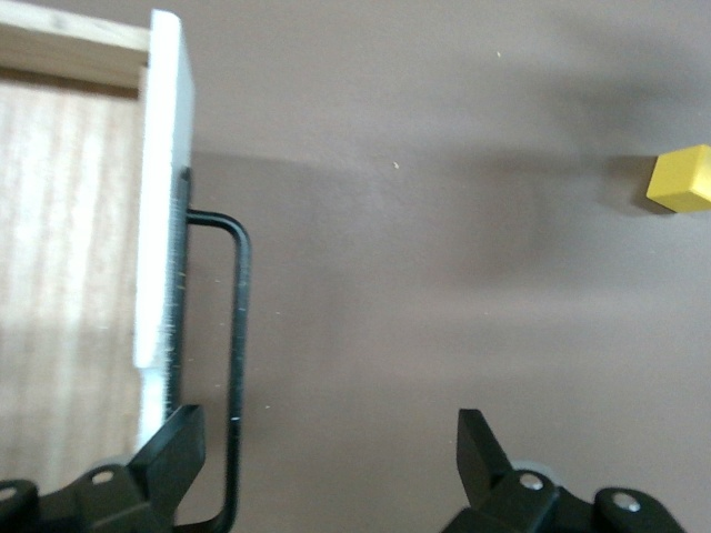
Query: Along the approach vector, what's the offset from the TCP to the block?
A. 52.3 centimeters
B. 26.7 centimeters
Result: B
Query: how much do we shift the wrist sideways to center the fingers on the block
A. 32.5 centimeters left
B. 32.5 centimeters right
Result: B
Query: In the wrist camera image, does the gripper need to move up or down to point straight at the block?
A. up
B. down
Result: A
